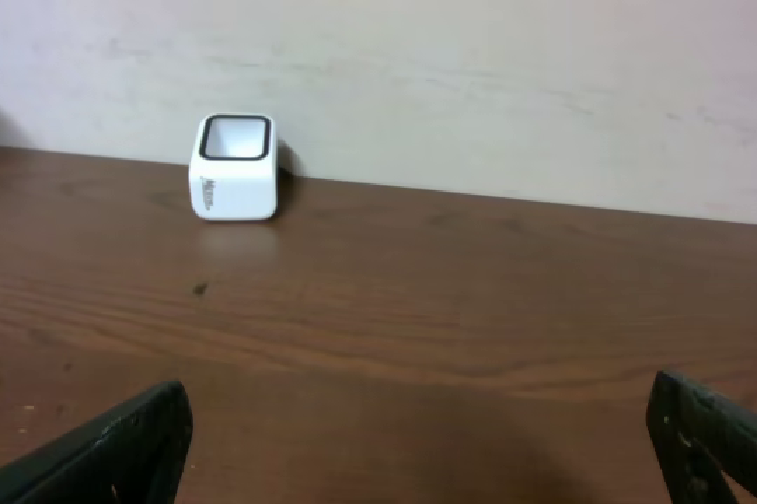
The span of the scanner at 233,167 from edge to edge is 3.4 in.
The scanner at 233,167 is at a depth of 18.2 in.
